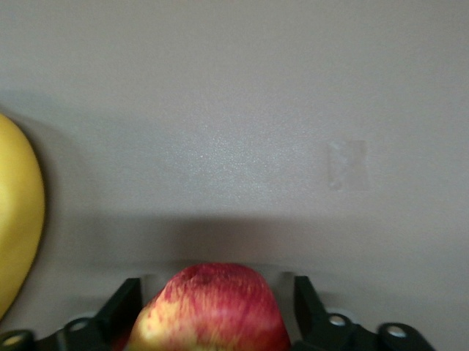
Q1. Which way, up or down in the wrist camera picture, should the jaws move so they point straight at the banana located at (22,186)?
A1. up

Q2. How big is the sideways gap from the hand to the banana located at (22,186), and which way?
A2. left by 10 centimeters

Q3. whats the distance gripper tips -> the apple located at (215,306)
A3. 5 centimeters

